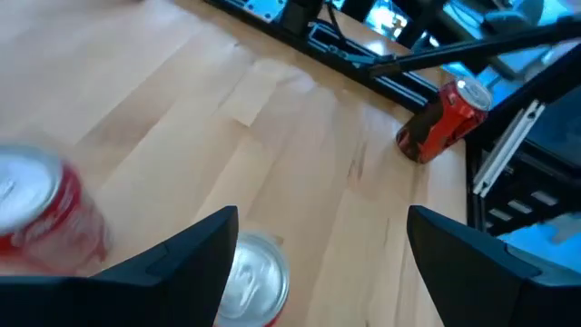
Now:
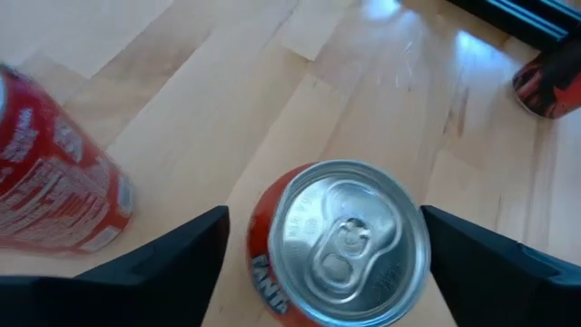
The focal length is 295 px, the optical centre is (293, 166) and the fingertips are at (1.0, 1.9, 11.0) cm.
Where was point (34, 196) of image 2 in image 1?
[65, 234]
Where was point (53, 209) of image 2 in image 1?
[71, 242]
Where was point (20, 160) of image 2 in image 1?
[64, 211]
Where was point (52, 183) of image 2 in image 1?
[74, 225]
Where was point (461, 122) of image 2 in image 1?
[361, 167]
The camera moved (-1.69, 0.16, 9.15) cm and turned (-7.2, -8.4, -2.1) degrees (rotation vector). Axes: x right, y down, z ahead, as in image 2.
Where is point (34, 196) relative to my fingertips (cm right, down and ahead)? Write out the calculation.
In image 1: (65, 234)
Lens distortion: small
Corrected for the turn = (65, 234) rotated by (7.2, 8.4, 2.1) degrees = (129, 185)
Disparity in x = 129 − 34 = 95 px
Pixels from centre = 129 − 293 = -164 px
Depth = (focal length × move right − pixels from centre × move ahead) / disparity = (295 × (-1.69) − (-164) × 9.15) / 95 = (-498.55 − (-1500.6)) / 95 = 1002.05 / 95 = 10.5 cm
Right of the camera = (x − centre x) × depth / focal length = (34 − 293) × 10.5 / 295 = -9.2 cm
Down from the camera = (y − centre y) × depth / focal length = (196 − 166) × 10.5 / 295 = 1.1 cm
Offset = (right, down, depth) − fingertips = (-9.2, 1.1, 10.5) − (1.0, 1.9, 11.0) = (-10.2, -0.8, -0.5) cm
Would the fingertips close on that exact spot? no
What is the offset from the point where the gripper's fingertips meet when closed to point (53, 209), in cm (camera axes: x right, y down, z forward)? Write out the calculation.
In image 1: (71, 242)
Lens distortion: small
Corrected for the turn = (71, 242) rotated by (7.2, 8.4, 2.1) degrees = (134, 192)
Disparity in x = 134 − 53 = 81 px
Pixels from centre = 134 − 293 = -159 px
Depth = (focal length × move right − pixels from centre × move ahead) / disparity = (295 × (-1.69) − (-159) × 9.15) / 81 = (-498.55 − (-1454.85)) / 81 = 956.3 / 81 = 11.8 cm
Right of the camera ≈ -9.8 cm
Down from the camera ≈ 1.7 cm
Offset = (right, down, depth) − fingertips = (-9.8, 1.7, 11.8) − (1.0, 1.9, 11.0) = (-10.8, -0.2, 0.8) cm
Would the fingertips close on that exact spot? no
